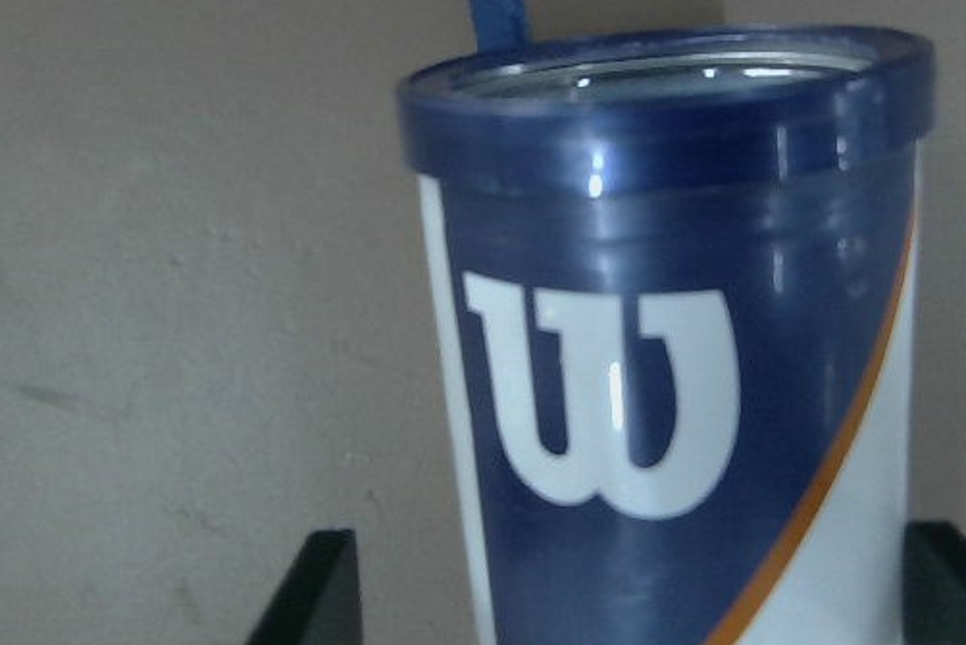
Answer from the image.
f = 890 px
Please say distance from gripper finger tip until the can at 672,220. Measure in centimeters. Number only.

8.0

